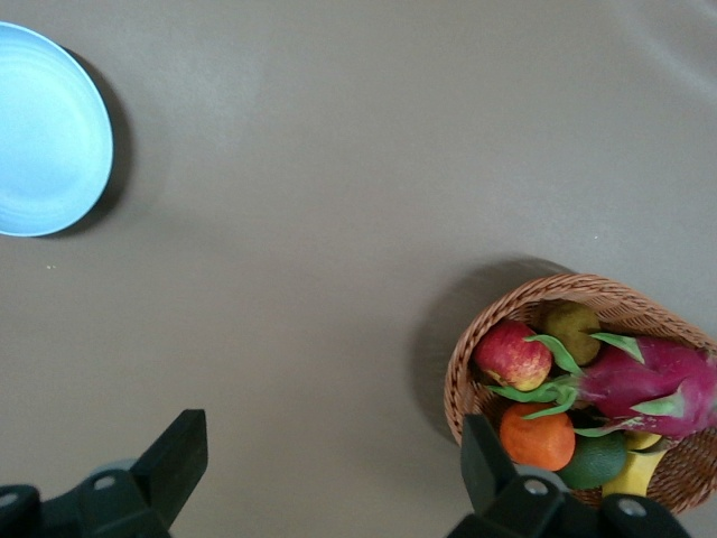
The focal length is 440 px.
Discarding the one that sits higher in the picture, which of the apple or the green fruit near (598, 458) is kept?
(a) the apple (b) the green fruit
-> b
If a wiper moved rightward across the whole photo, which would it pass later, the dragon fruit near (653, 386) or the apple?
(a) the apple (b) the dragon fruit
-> b
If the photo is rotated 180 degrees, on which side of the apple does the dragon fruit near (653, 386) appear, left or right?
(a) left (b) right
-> a
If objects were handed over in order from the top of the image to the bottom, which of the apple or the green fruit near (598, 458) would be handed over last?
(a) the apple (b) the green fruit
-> b
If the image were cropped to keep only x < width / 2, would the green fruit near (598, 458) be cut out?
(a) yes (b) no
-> a
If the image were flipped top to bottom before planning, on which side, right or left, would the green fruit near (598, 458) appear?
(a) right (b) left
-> a
